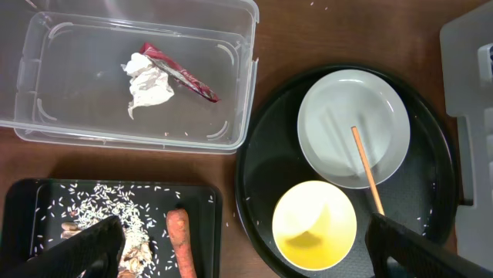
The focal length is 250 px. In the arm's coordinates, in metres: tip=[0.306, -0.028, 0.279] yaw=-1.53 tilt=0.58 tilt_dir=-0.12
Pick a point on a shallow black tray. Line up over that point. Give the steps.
Shallow black tray: pixel (33, 193)
Where the gripper would land: (224, 183)
Offset right in the image ≈ -0.262 m
Offset up in the image ≈ -0.015 m
Image right, in the arm's axes = (cos(yaw), sin(yaw)) = (cos(-1.53), sin(-1.53)) = (0.041, -0.999)
Image up, in the arm's axes = (-sin(yaw), cos(yaw)) = (0.999, 0.041)
Move = offset right * image right + offset up * image up = -0.262 * (0.041, -0.999) + (-0.015) * (0.999, 0.041) = (-0.026, 0.261) m
Target = tip + move = (0.306, -0.028) + (-0.026, 0.261) = (0.280, 0.233) m
Distance to move = sqrt((-0.026)^2 + 0.261^2) = 0.262 m
Lined up already (within 0.02 m)? 0.262 >= 0.02, so no
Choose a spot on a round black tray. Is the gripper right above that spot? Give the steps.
Round black tray: pixel (420, 191)
Where the gripper would land: (224, 183)
Offset right in the image ≈ 0.324 m
Offset up in the image ≈ -0.011 m
Image right, in the arm's axes = (cos(yaw), sin(yaw)) = (cos(-1.53), sin(-1.53)) = (0.041, -0.999)
Image up, in the arm's axes = (-sin(yaw), cos(yaw)) = (0.999, 0.041)
Move = offset right * image right + offset up * image up = 0.324 * (0.041, -0.999) + (-0.011) * (0.999, 0.041) = (0.002, -0.324) m
Target = tip + move = (0.306, -0.028) + (0.002, -0.324) = (0.308, -0.352) m
Distance to move = sqrt(0.002^2 + (-0.324)^2) = 0.324 m
Lined up (within 0.02 m)? 0.324 >= 0.02, so no
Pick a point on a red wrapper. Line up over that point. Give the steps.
Red wrapper: pixel (163, 62)
Where the gripper would land: (224, 183)
Offset right in the image ≈ -0.092 m
Offset up in the image ≈ 0.170 m
Image right, in the arm's axes = (cos(yaw), sin(yaw)) = (cos(-1.53), sin(-1.53)) = (0.041, -0.999)
Image up, in the arm's axes = (-sin(yaw), cos(yaw)) = (0.999, 0.041)
Move = offset right * image right + offset up * image up = -0.092 * (0.041, -0.999) + 0.170 * (0.999, 0.041) = (0.166, 0.099) m
Target = tip + move = (0.306, -0.028) + (0.166, 0.099) = (0.472, 0.071) m
Distance to move = sqrt(0.166^2 + 0.099^2) = 0.193 m
Lined up already (within 0.02 m)? 0.193 >= 0.02, so no
